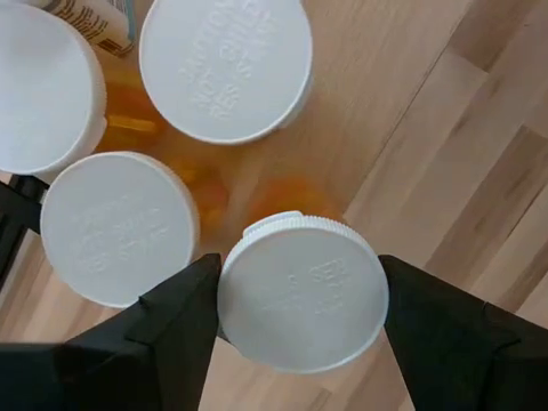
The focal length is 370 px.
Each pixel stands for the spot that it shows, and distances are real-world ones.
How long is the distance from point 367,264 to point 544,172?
28.2 cm

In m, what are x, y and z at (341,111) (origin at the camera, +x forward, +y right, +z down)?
(0.162, 0.030, -0.041)

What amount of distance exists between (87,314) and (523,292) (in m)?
0.39

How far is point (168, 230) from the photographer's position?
0.320 feet

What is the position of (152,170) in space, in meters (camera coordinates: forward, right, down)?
(0.095, -0.031, -0.009)

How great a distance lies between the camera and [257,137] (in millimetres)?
93

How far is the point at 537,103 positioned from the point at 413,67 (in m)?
0.20

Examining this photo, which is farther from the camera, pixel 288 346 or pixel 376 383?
pixel 376 383

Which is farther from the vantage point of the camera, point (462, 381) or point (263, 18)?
point (263, 18)

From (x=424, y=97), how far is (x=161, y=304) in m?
0.28

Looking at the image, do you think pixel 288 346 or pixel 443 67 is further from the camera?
pixel 443 67

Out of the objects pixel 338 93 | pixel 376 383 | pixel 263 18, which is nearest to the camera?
pixel 263 18

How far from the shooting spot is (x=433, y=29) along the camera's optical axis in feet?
0.50

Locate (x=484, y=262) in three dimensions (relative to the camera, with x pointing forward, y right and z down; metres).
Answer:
(0.315, 0.180, 0.048)

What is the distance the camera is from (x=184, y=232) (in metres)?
0.10

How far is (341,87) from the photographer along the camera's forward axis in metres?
0.16

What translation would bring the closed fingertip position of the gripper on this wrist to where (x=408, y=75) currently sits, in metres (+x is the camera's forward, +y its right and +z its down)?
(0.046, 0.047, -0.074)

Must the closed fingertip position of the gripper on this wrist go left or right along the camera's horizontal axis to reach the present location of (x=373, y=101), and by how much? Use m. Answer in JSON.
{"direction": "right", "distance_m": 0.033}

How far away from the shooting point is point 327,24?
0.15m

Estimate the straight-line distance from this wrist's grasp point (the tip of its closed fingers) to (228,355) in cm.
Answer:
27.9

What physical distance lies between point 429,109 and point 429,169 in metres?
0.05

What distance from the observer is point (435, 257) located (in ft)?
1.04

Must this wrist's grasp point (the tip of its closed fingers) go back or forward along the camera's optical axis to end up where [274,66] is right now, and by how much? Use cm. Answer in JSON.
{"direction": "back", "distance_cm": 1.8}

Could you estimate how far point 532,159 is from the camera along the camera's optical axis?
294mm

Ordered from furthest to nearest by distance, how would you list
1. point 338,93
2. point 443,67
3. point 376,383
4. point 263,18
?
point 376,383 → point 443,67 → point 338,93 → point 263,18

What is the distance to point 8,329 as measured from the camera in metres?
0.35

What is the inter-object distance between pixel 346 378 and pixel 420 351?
0.986 ft
